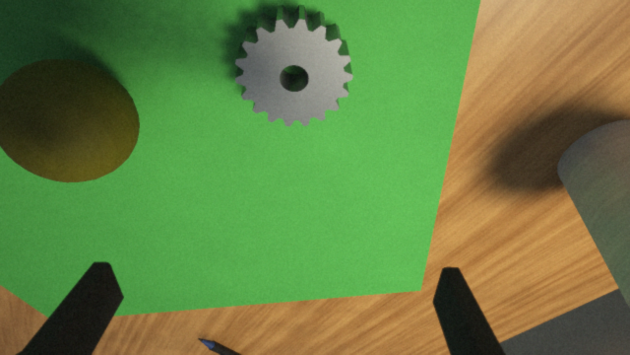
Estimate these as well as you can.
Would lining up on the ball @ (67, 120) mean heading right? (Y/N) N
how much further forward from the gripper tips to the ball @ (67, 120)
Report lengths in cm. around 6 cm
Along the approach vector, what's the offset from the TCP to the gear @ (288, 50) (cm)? around 9 cm
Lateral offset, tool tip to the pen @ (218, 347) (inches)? left 4 in
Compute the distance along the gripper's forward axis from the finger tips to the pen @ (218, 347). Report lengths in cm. around 18 cm
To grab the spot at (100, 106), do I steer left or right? left
